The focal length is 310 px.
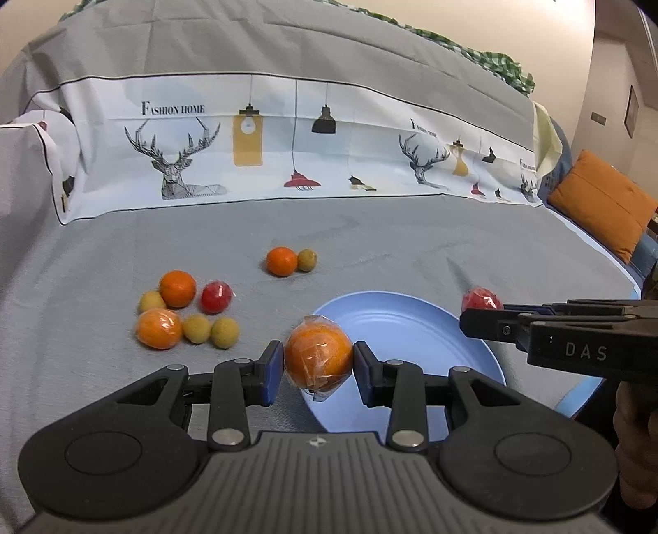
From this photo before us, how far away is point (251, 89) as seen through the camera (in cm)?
52.4

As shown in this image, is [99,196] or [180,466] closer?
[180,466]

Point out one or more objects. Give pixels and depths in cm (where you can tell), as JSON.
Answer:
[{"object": "grey cloth", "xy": [411, 246], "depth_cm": 48.1}, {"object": "beige wall", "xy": [608, 82]}, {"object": "wrapped orange", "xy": [317, 356], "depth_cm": 13.3}, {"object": "grey sheet", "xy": [370, 229], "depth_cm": 49.9}, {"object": "orange cushion", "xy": [605, 201]}]

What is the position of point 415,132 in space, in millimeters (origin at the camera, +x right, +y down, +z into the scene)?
(244, -367, 703)

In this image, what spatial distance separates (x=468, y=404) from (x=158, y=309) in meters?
0.244

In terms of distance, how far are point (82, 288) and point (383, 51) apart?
775 millimetres

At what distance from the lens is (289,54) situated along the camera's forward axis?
51.8 cm

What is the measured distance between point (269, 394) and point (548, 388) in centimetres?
34.1

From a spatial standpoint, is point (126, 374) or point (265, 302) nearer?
point (126, 374)

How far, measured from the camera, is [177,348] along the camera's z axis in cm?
24.2

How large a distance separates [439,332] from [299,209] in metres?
0.316

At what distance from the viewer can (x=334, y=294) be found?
0.351 meters

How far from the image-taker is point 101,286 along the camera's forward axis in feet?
0.903

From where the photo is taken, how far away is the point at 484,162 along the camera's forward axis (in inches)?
33.96

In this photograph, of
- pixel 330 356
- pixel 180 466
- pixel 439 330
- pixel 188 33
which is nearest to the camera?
pixel 180 466

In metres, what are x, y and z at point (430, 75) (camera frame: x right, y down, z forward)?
(0.301, -0.545, 0.670)

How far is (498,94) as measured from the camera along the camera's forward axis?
807 mm

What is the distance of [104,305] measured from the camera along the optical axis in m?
0.256
